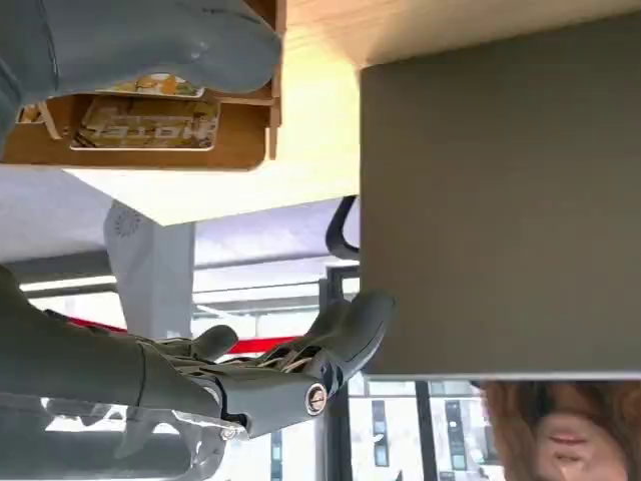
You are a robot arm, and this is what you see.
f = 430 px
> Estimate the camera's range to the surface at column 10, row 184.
Estimated at 2.141 meters.
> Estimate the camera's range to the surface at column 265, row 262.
Estimated at 3.746 meters.
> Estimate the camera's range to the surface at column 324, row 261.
Estimated at 3.723 meters.
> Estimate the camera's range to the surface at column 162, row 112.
Estimated at 0.177 meters.
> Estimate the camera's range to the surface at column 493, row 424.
Estimated at 0.706 meters.
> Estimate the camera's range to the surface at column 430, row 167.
Estimated at 0.258 meters.
